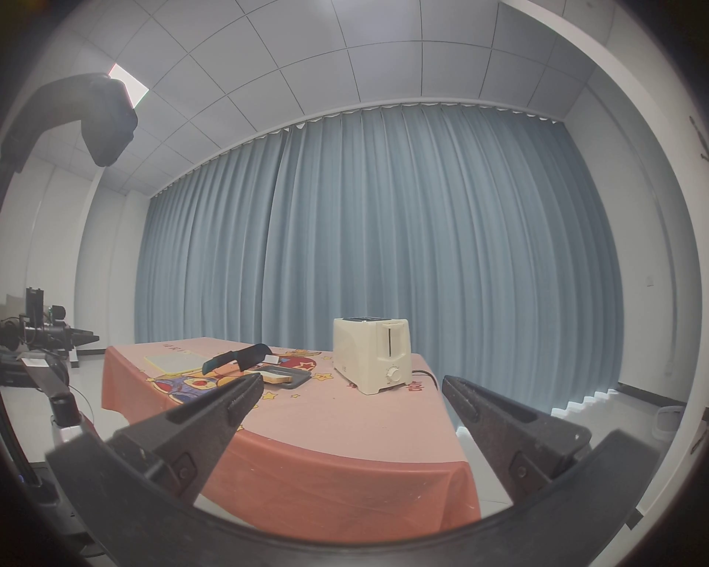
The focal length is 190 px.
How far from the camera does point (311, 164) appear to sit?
156.6 cm

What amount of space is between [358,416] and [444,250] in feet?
3.997

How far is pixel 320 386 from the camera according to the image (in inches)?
17.09

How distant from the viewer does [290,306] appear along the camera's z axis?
1.401m

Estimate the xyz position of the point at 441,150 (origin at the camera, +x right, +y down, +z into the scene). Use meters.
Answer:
(0.735, -1.112, 1.326)

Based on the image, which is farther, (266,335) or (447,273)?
(266,335)

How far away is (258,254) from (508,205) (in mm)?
2045

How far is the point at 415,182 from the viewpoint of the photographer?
1338 mm

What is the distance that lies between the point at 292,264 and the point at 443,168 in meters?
1.426

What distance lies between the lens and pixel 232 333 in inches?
58.90

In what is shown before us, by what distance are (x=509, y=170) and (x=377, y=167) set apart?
1.141 meters

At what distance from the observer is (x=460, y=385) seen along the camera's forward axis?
0.082 metres

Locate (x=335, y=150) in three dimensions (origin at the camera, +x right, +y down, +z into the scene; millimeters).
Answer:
(-172, -1217, 1533)

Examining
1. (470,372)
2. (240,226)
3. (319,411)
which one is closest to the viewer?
(319,411)

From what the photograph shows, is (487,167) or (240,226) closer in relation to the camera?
(487,167)

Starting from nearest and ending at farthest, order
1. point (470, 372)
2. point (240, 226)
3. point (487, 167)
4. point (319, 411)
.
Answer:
1. point (319, 411)
2. point (470, 372)
3. point (487, 167)
4. point (240, 226)

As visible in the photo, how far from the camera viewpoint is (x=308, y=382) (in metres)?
0.451

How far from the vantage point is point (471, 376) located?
1.092 meters

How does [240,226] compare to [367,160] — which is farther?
[240,226]

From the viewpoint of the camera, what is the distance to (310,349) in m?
1.330

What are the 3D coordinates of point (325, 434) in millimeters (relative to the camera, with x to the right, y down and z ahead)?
(-45, 232, 245)

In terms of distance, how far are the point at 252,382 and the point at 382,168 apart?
1.677 meters

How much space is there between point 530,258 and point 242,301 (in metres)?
2.303
